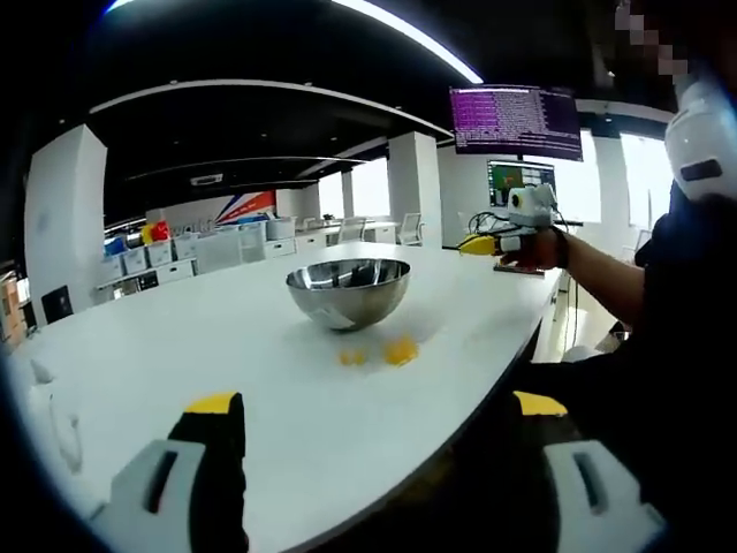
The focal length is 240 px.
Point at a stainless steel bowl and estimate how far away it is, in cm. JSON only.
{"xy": [347, 294], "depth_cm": 29.8}
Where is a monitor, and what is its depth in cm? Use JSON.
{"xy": [508, 175], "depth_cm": 90.1}
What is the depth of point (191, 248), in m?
1.832
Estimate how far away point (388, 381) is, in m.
0.252
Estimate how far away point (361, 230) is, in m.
3.069
